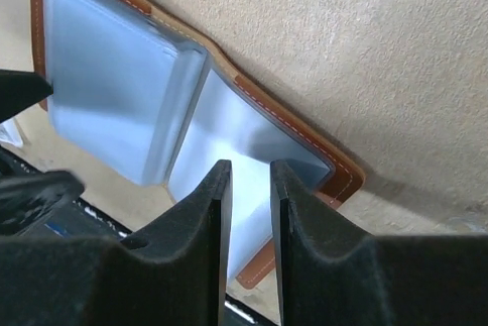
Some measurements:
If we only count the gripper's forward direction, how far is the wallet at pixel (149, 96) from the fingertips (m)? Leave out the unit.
0.030
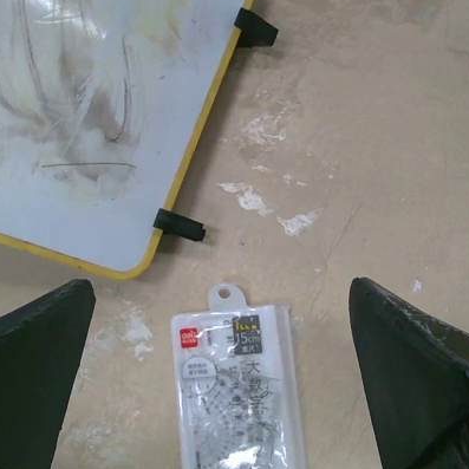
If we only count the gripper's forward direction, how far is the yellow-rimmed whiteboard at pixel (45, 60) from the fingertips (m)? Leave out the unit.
0.170
